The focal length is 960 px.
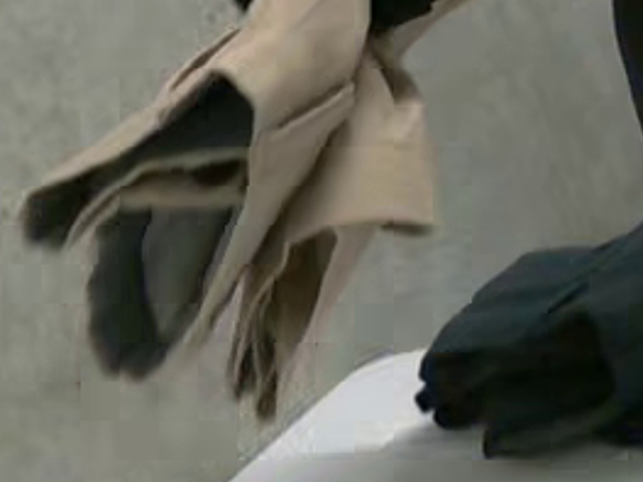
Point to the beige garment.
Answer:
[275,155]

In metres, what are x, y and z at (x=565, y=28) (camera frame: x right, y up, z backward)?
(0.364, 0.319, -1.485)

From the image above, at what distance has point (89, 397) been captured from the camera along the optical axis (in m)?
0.77

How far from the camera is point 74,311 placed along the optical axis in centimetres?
77.9

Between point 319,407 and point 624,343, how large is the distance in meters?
0.45

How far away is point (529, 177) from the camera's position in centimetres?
131.7

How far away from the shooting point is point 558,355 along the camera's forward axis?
56.7 centimetres

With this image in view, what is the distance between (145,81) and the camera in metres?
0.89

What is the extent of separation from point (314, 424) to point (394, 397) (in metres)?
0.09

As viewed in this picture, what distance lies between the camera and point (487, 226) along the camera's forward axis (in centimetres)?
122.2

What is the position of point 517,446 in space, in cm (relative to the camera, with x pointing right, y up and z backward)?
(11.7, -12.5, -58.9)

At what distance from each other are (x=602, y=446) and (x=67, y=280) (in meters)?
0.44

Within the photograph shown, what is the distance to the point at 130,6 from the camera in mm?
901

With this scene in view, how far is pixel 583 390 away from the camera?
567 mm

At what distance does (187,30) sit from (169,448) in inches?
16.04
